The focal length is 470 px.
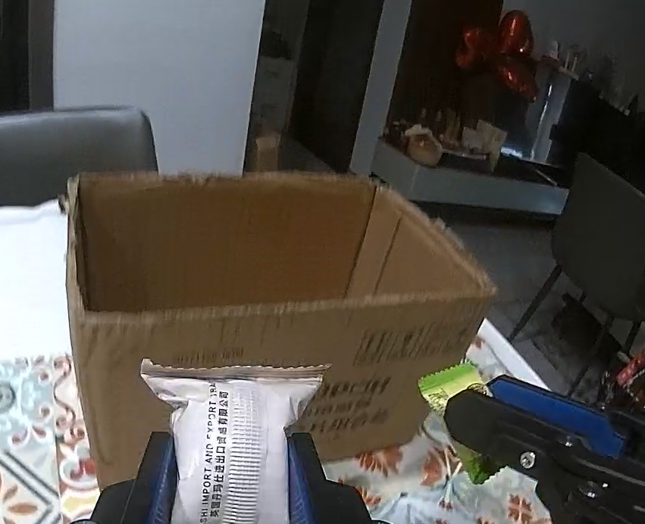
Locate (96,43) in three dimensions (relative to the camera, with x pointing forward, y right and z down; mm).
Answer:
(1059, -570, -618)

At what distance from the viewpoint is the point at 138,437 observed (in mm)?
208

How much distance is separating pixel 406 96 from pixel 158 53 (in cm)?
165.2

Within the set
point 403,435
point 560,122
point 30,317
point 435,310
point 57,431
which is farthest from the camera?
point 560,122

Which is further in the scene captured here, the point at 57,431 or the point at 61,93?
the point at 61,93

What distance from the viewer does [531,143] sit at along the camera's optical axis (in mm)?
3068

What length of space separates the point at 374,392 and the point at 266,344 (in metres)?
0.09

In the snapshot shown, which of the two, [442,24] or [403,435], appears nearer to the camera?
[403,435]

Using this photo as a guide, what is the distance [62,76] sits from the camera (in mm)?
1058

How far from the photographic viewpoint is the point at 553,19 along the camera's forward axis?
2.57 metres

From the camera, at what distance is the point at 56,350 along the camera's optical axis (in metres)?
0.33

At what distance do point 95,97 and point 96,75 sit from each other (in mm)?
66

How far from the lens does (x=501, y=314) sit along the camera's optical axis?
6.465 feet

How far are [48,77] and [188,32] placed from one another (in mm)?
406

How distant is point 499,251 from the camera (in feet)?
8.44

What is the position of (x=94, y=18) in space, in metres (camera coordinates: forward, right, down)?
(1.016, -0.560, -0.679)

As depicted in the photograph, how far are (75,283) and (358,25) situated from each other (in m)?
2.97

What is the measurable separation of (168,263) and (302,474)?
25.6 cm

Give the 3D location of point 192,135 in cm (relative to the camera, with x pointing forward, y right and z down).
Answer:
(134.3, -37.7, -39.1)

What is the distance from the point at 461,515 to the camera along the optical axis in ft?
0.96

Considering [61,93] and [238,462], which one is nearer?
[238,462]

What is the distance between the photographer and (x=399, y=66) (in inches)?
93.70

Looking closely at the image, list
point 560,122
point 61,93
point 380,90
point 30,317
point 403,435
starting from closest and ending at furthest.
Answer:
point 403,435
point 30,317
point 61,93
point 380,90
point 560,122
